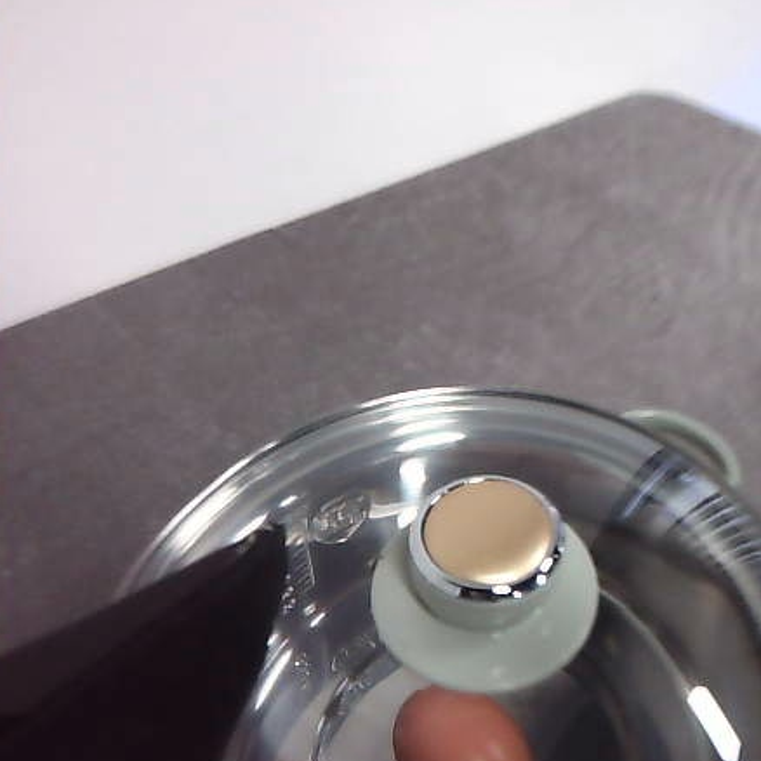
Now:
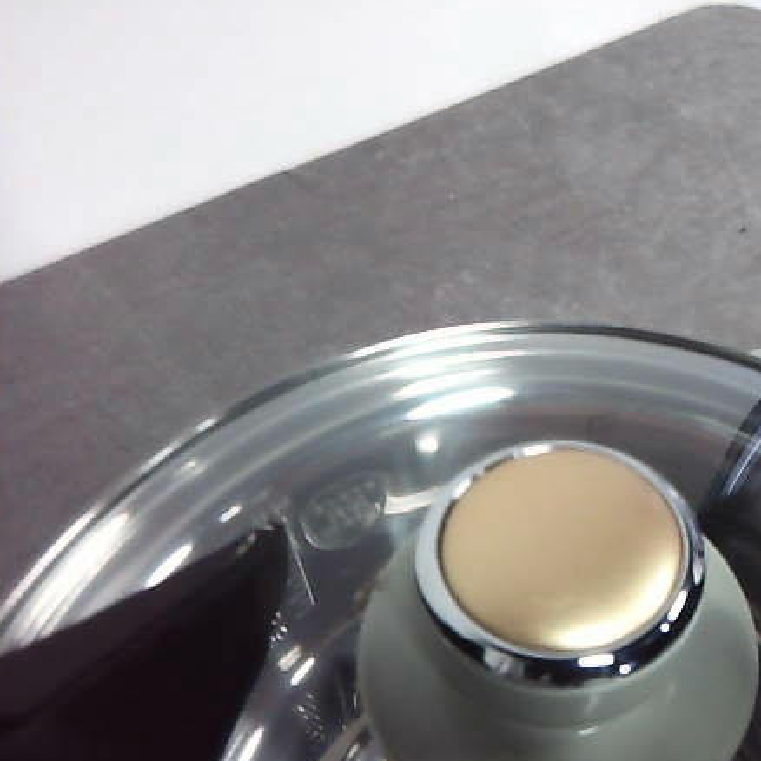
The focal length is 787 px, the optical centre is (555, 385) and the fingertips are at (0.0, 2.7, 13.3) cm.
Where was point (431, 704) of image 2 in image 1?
[413, 618]
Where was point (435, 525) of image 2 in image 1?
[420, 520]
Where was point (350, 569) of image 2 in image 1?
[344, 556]
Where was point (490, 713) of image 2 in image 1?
[444, 623]
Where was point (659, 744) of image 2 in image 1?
[535, 644]
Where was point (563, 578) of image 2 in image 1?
[488, 550]
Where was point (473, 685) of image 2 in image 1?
[436, 604]
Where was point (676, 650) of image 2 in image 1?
[545, 589]
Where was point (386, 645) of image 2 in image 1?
[388, 586]
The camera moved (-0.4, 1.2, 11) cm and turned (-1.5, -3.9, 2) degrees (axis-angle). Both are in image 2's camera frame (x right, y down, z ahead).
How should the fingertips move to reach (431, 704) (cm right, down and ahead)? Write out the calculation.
Match in image 1: (413, 618)
Lens distortion: small
With the camera's turn undone = (413, 618) rotated by (1.5, 3.9, -2) degrees = (476, 597)
Parallax in y = 597 − 704 = -107 px
Pixels from centre = 597 − 385 = 212 px
Depth = (focal length × move down − pixels from centre × move ahead) / parallax = (787 × 1.2 − 212 × 11) / (-107) = (944.4 − 2332) / (-107) = -1387.6 / (-107) = 13.0 cm
Right of the camera = (x − centre x) × depth / focal length = (431 − 555) × 13.0 / 787 = -2.0 cm
Down from the camera = (y − centre y) × depth / focal length = (704 − 385) × 13.0 / 787 = 5.3 cm
From the fingertips = (right, down, depth) − fingertips = (-2.0, 5.3, 13.0) − (0.0, 2.7, 13.3) = (-2.0, 2.6, -0.3) cm
If I closed now, would that point be between the fingertips? no
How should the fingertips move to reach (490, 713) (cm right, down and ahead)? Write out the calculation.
Match in image 1: (444, 623)
Lens distortion: small
With the camera's turn undone = (444, 623) rotated by (1.5, 3.9, -2) degrees = (507, 602)
Parallax in y = 602 − 713 = -111 px
Pixels from centre = 602 − 385 = 217 px
Depth = (focal length × move down − pixels from centre × move ahead) / parallax = (787 × 1.2 − 217 × 11) / (-111) = (944.4 − 2387) / (-111) = -1442.6 / (-111) = 13.0 cm
Right of the camera = (x − centre x) × depth / focal length = (490 − 555) × 13.0 / 787 = -1.1 cm
Down from the camera = (y − centre y) × depth / focal length = (713 − 385) × 13.0 / 787 = 5.4 cm
From the fingertips = (right, down, depth) − fingertips = (-1.1, 5.4, 13.0) − (0.0, 2.7, 13.3) = (-1.1, 2.7, -0.3) cm
If I closed now, would that point be between the fingertips? no
